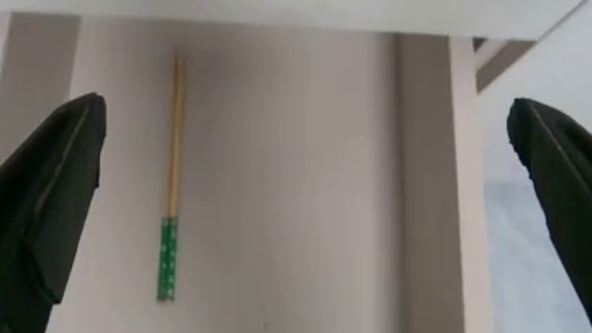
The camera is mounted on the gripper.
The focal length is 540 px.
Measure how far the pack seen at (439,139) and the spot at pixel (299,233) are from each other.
No pack in this image.

Give me the range from the camera to the spot at pixel (153,9).
12.1 inches.

Do you have the chopsticks in sight?
Yes.

